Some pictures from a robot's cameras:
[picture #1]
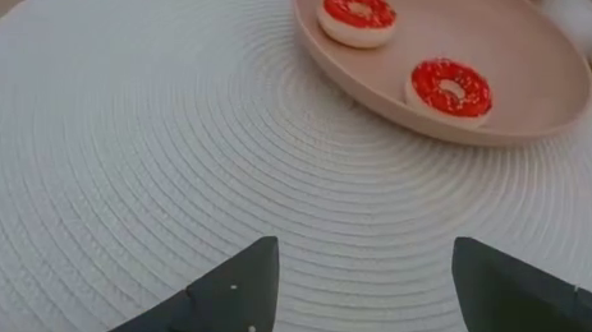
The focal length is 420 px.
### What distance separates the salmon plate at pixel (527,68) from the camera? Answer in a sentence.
The estimated depth of the salmon plate at pixel (527,68) from the camera is 270 mm.

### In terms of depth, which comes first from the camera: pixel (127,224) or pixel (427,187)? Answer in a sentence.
Of pixel (427,187) and pixel (127,224), the one nearer the lens is pixel (127,224).

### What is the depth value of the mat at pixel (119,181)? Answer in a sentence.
The camera depth at the mat at pixel (119,181) is 177 mm.

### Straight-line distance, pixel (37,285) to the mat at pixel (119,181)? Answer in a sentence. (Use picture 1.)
The direct distance between pixel (37,285) and the mat at pixel (119,181) works out to 49 mm.

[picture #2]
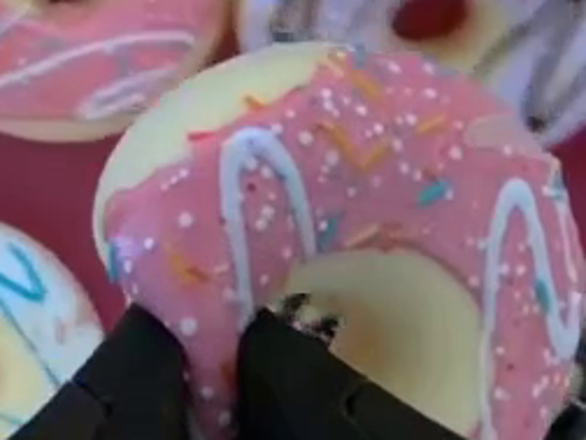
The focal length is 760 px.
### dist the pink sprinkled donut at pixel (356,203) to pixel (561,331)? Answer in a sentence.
The actual distance between the pink sprinkled donut at pixel (356,203) and pixel (561,331) is close to 36 mm.

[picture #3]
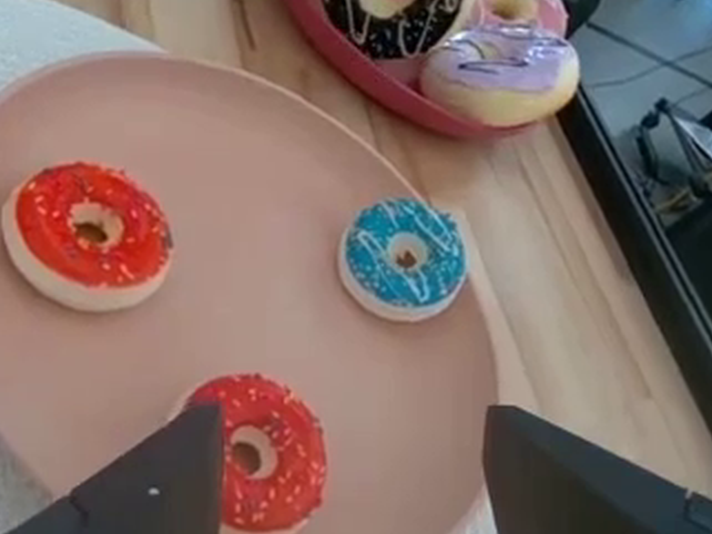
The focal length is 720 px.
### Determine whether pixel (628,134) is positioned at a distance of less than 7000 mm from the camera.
Yes

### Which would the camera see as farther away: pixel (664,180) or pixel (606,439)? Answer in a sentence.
Measured from the camera, the farther of pixel (664,180) and pixel (606,439) is pixel (664,180).

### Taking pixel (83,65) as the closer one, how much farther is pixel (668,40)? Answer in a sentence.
The distance from the camera to pixel (668,40) minus the distance to pixel (83,65) comes out to 3435 mm.

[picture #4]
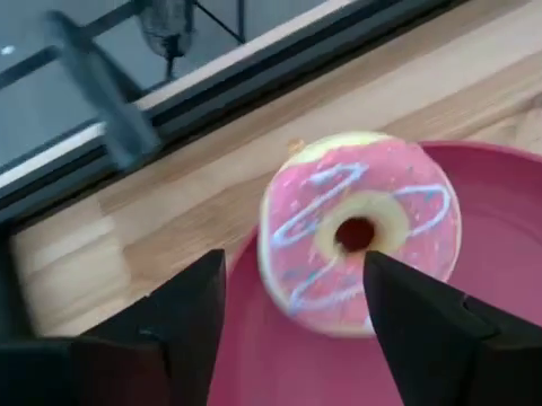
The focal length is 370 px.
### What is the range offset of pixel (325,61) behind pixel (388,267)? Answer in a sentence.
The range offset of pixel (325,61) beyond pixel (388,267) is 99 mm.

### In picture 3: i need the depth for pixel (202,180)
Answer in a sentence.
Pixel (202,180) lies at roughly 265 mm from the camera.

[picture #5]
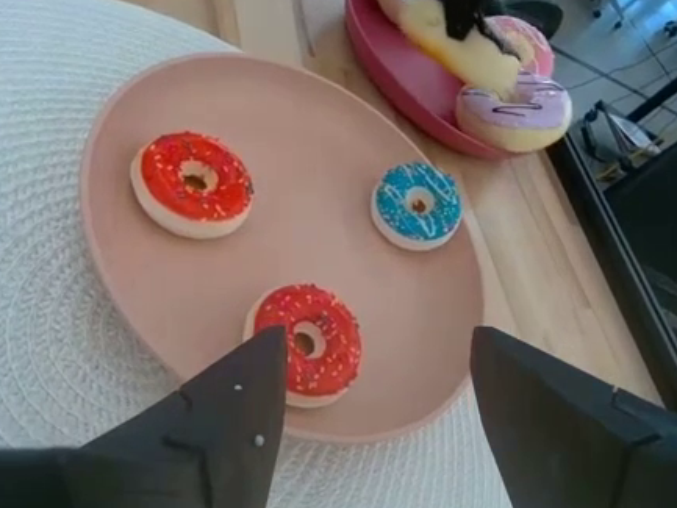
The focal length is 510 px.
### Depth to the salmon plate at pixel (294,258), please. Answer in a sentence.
The estimated depth of the salmon plate at pixel (294,258) from the camera is 235 mm.

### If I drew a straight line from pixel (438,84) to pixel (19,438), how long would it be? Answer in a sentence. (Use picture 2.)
Pixel (438,84) and pixel (19,438) are 74 mm apart.

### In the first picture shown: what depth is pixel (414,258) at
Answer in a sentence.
The distance from the camera to pixel (414,258) comes out to 173 mm.

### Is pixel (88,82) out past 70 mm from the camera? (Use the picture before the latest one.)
Yes

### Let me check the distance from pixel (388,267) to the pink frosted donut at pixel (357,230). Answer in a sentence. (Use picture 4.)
The Euclidean distance from pixel (388,267) to the pink frosted donut at pixel (357,230) measures 52 mm.

